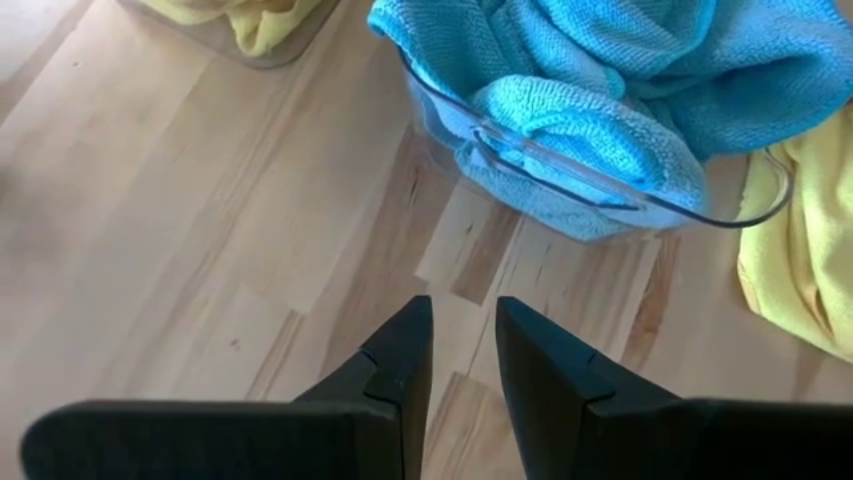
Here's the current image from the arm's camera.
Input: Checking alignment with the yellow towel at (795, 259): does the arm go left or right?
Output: Pretty sure it's right.
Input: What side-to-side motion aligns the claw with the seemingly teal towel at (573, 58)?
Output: I'd say 5 centimetres right.
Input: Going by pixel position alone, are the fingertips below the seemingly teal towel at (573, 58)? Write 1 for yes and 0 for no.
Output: 1.
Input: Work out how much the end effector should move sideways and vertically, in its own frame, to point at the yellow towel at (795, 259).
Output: Shift 21 centimetres right and 4 centimetres down.
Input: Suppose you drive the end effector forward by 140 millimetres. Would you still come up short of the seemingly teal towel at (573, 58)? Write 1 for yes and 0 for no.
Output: 0
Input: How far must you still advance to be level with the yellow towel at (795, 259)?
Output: About 14 centimetres.
